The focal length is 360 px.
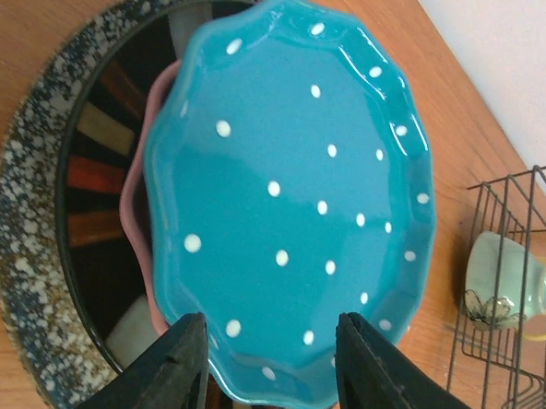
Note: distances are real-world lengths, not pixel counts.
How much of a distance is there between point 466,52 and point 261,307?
453 millimetres

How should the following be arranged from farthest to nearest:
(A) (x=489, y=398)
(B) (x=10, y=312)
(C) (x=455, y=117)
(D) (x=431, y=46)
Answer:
(A) (x=489, y=398) → (C) (x=455, y=117) → (D) (x=431, y=46) → (B) (x=10, y=312)

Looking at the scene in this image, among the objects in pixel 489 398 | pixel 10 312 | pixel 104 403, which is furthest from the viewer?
pixel 489 398

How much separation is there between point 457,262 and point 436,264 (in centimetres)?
5.7

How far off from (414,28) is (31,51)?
1.220 feet

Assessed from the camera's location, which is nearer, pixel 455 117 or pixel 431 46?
pixel 431 46

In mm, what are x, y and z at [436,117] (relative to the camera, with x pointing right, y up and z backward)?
(188, 100, -417)

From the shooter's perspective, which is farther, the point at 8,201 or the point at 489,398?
the point at 489,398

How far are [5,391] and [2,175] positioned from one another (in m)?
0.090

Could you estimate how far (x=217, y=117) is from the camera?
15.3 cm

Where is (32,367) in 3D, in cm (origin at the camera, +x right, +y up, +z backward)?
(-9.1, -6.2, -13.4)

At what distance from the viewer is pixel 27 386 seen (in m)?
0.150

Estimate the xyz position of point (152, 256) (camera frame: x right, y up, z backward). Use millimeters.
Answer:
(-46, -20, -135)

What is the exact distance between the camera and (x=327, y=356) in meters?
0.193

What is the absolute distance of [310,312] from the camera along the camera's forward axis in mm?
187

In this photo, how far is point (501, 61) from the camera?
45.6cm

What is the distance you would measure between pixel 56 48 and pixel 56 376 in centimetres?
14.2

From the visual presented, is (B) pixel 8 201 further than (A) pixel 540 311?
No

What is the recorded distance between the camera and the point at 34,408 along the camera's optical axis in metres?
0.151

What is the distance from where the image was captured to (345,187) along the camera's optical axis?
0.678ft

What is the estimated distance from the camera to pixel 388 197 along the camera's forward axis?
0.763ft

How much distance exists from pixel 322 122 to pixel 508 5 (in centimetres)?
34.0

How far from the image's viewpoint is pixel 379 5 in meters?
0.345
